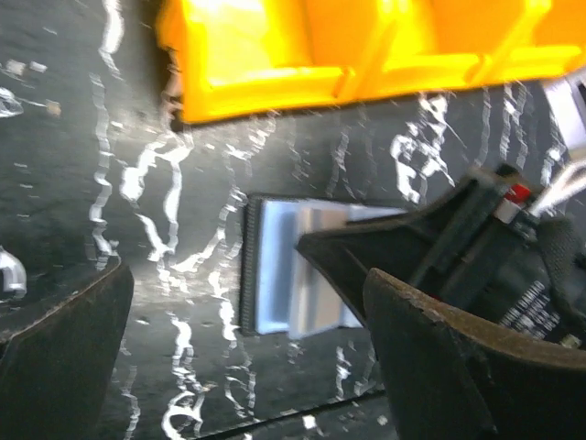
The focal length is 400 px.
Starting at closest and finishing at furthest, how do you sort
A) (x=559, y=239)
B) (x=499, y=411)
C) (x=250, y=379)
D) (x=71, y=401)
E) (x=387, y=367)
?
(x=499, y=411) < (x=71, y=401) < (x=387, y=367) < (x=559, y=239) < (x=250, y=379)

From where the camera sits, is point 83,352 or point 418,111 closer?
point 83,352

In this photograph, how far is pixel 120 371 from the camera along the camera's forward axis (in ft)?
0.822

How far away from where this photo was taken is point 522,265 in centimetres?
20.1

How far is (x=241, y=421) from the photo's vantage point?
293 millimetres

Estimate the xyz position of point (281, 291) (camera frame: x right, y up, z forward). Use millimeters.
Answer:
(-9, -52, 289)

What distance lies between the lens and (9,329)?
7.7 centimetres

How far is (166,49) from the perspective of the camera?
0.815 feet

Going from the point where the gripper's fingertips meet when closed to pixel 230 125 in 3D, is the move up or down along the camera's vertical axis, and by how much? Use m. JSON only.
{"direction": "up", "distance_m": 0.085}

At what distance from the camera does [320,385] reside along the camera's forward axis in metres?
0.322

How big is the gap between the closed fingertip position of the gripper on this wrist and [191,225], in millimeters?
129

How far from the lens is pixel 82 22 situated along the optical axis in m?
0.227

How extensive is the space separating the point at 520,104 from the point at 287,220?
0.272 meters

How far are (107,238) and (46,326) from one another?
0.570ft

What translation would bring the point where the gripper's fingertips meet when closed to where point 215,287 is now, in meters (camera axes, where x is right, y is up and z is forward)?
(-0.037, -0.029, 0.129)

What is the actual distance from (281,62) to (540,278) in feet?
0.675

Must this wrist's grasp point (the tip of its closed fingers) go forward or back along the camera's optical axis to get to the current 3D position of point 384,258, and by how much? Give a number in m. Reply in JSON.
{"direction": "forward", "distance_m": 0.079}

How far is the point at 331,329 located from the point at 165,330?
0.133 metres

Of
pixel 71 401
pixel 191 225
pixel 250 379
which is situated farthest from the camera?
pixel 250 379

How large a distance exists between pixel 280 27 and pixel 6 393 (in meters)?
0.275

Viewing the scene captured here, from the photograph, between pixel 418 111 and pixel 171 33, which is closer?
pixel 171 33

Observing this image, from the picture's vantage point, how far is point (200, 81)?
20.9 centimetres

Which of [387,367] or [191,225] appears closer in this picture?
[387,367]

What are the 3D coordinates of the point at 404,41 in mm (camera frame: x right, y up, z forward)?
(90, 145, 334)

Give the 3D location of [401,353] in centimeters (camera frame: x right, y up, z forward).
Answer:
(3.0, -3.7, 11.3)

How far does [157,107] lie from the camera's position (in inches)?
9.86

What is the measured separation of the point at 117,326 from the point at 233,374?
0.179m
